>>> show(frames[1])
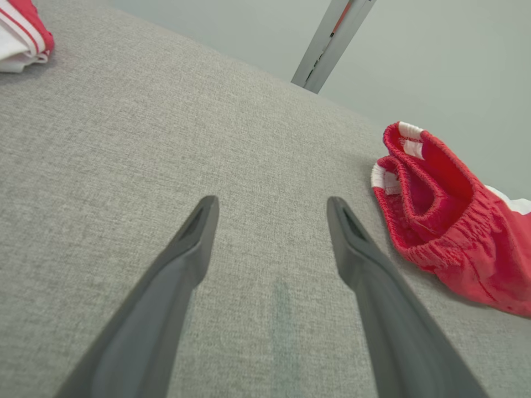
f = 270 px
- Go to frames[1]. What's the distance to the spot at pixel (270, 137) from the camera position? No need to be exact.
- 22 cm
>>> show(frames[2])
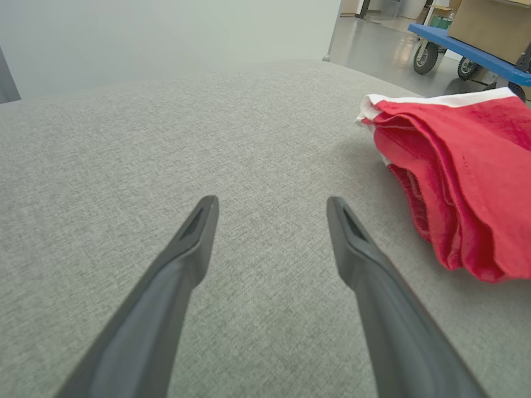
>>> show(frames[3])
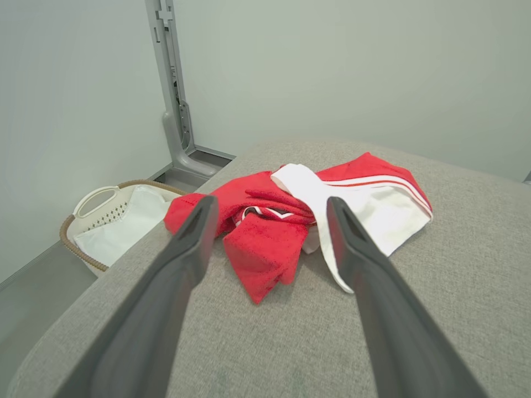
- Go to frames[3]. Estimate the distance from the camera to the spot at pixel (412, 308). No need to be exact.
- 7 cm
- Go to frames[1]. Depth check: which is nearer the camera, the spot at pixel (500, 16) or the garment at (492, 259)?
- The garment at (492, 259)
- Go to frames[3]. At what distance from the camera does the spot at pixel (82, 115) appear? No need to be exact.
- 59 cm
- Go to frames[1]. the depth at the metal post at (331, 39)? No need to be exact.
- 56 cm
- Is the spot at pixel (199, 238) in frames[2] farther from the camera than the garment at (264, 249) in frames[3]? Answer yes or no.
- No
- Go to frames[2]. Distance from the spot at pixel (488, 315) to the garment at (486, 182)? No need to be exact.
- 8 cm
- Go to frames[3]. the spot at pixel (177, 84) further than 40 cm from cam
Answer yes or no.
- Yes
